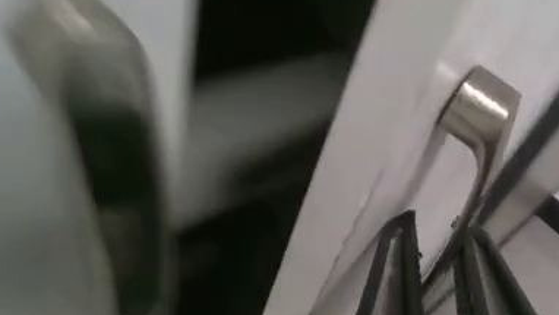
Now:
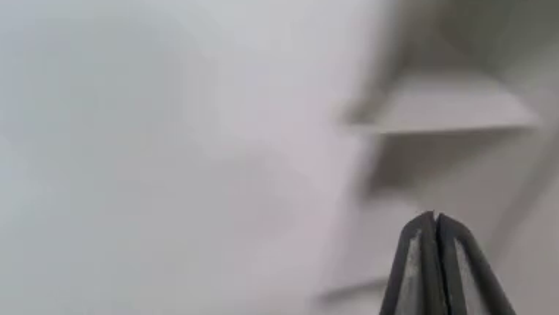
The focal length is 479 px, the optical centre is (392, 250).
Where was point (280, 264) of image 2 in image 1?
out of view
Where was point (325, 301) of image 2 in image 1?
out of view
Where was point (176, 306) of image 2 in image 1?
out of view
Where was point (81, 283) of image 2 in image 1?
out of view
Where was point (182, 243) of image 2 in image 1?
out of view
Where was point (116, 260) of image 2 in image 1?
out of view
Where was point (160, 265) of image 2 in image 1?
out of view
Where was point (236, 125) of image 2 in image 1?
out of view
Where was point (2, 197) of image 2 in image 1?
out of view
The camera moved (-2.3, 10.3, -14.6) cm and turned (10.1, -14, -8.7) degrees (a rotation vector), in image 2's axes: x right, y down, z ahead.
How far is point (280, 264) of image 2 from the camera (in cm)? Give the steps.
Match in image 1: out of view, so can't triangulate
Depth by eye ~ 27.0 cm
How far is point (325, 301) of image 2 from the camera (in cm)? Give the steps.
Match in image 1: out of view, so can't triangulate
Depth by eye ~ 31.8 cm
